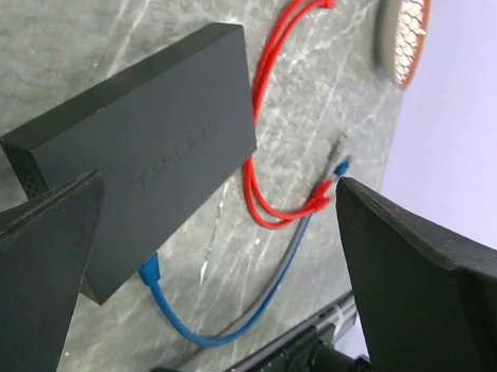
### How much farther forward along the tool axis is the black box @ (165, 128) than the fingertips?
66mm

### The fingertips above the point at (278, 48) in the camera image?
no

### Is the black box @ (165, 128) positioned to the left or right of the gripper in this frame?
left

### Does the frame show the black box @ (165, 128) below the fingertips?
no

